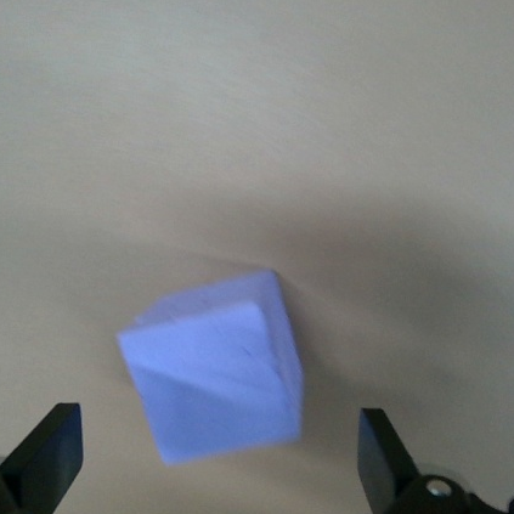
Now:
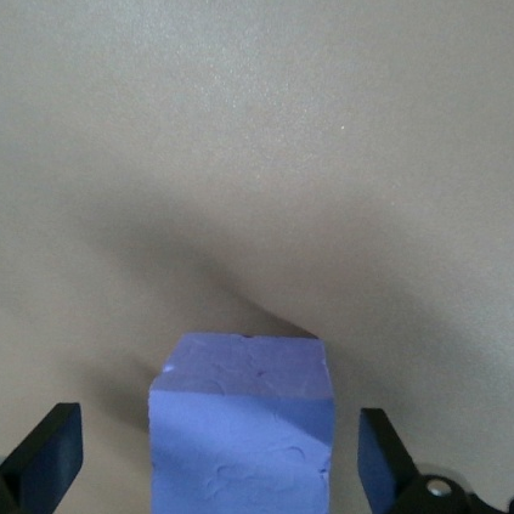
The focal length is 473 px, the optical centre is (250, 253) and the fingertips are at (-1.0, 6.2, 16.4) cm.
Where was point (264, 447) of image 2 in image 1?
[219, 357]
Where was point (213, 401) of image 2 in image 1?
[168, 333]
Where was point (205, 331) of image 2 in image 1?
[175, 292]
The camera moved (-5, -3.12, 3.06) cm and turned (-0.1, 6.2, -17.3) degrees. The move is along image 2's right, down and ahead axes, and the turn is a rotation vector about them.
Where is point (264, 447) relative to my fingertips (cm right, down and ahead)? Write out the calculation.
Match in image 1: (219, 357)
Lens distortion: small
Without the rotation = (219, 357) rotated by (0.1, -6.2, 17.3) degrees = (138, 336)
Parallax in x = 138 − 264 = -126 px
Pixels from centre = 138 − 250 = -112 px
Depth = (focal length × move right − pixels from centre × move ahead) ÷ parallax = (473 × (-5) − (-112) × 3.06) ÷ (-126) = (-2365 − (-342.72)) ÷ (-126) = -2022.28 ÷ (-126) = 16.0 cm
Right of the camera = (x − centre x) × depth ÷ focal length = (264 − 250) × 16.0 ÷ 473 = 0.5 cm
Down from the camera = (y − centre y) × depth ÷ focal length = (447 − 253) × 16.0 ÷ 473 = 6.6 cm
From the fingertips = (right, down, depth) − fingertips = (0.5, 6.6, 16.0) − (-1.0, 6.2, 16.4) = (1.5, 0.4, -0.4) cm
If I closed now, would that point be between the fingertips? yes
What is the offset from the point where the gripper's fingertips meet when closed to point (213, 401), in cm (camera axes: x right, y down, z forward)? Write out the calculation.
Match in image 1: (168, 333)
Lens distortion: small
Without the rotation = (168, 333) rotated by (0.1, -6.2, 17.3) degrees = (94, 298)
Parallax in x = 94 − 213 = -119 px
Pixels from centre = 94 − 250 = -156 px
Depth = (focal length × move right − pixels from centre × move ahead) ÷ parallax = (473 × (-5) − (-156) × 3.06) ÷ (-119) = (-2365 − (-477.36)) ÷ (-119) = -1887.64 ÷ (-119) = 15.9 cm
Right of the camera = (x − centre x) × depth ÷ focal length = (213 − 250) × 15.9 ÷ 473 = -1.2 cm
Down from the camera = (y − centre y) × depth ÷ focal length = (401 − 253) × 15.9 ÷ 473 = 5.0 cm
From the fingertips = (right, down, depth) − fingertips = (-1.2, 5.0, 15.9) − (-1.0, 6.2, 16.4) = (-0.2, -1.2, -0.5) cm
If I closed now, would that point be between the fingertips? maybe
